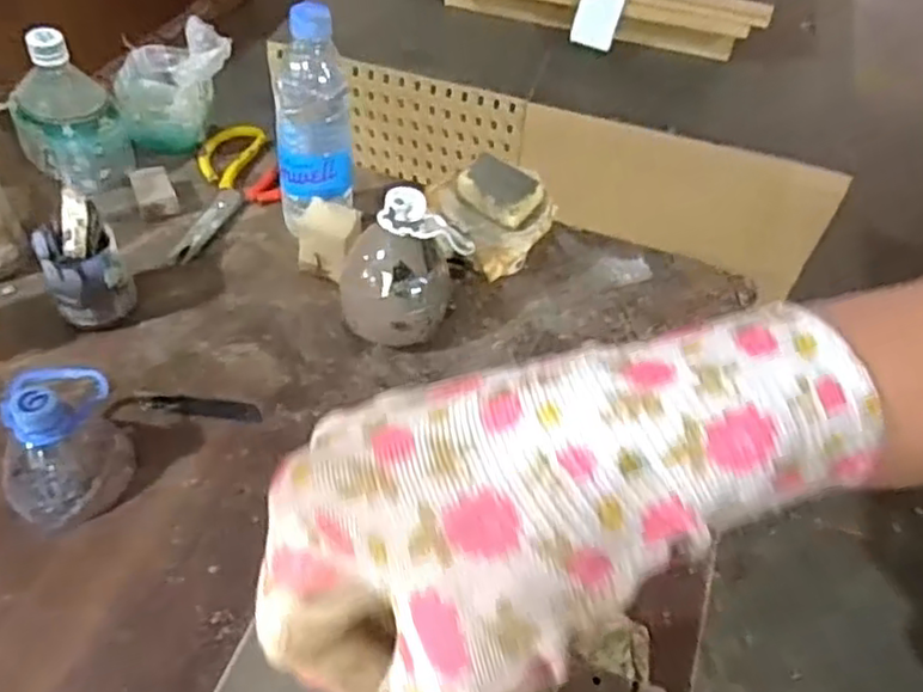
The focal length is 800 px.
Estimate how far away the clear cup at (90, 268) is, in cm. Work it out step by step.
Endpoints: (62, 189), (121, 322)
Actual size ≈ 12.3 cm
Size in the image = √((121 - 62)² + (322 - 189)²) = 145 px
Depth = focal length × actual size / size in the image = 800 × 12.3 / 145 = 67.9 cm
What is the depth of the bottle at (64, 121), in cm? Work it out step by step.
Endpoints: (27, 30), (99, 193)
Actual size ≈ 17.0 cm
Size in the image = √((99 - 27)² + (193 - 30)²) = 178 px
Depth = focal length × actual size / size in the image = 800 × 17.0 / 178 = 76.4 cm
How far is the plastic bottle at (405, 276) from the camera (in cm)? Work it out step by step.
Endpoints: (441, 216), (361, 338)
Actual size ≈ 12.4 cm
Size in the image = √((441 - 361)² + (338 - 216)²) = 146 px
Depth = focal length × actual size / size in the image = 800 × 12.4 / 146 = 67.9 cm
